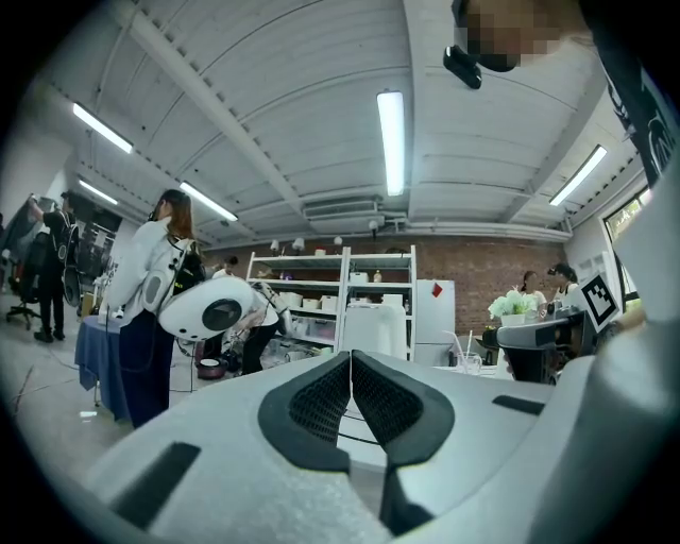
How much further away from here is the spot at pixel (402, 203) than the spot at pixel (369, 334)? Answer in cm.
approx. 221 centimetres
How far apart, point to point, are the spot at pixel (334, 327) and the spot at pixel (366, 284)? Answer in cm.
approx. 75 centimetres
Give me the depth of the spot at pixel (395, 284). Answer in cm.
approx. 210 centimetres
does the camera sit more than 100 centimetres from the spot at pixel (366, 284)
yes
